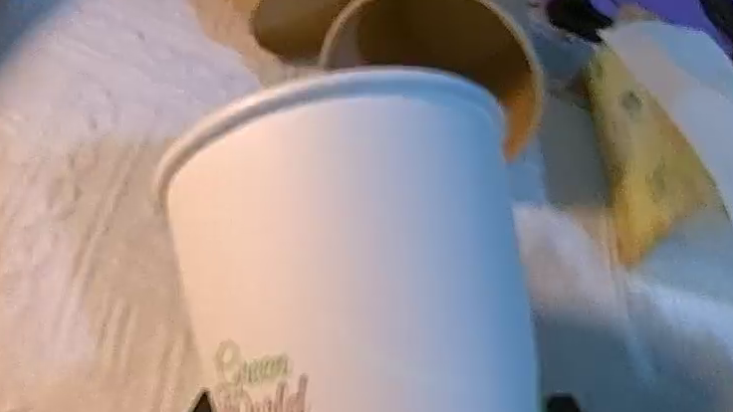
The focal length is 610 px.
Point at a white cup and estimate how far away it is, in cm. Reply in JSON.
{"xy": [359, 349], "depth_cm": 8.7}
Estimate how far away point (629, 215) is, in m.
0.223
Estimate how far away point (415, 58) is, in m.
0.215
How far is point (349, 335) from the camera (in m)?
0.088
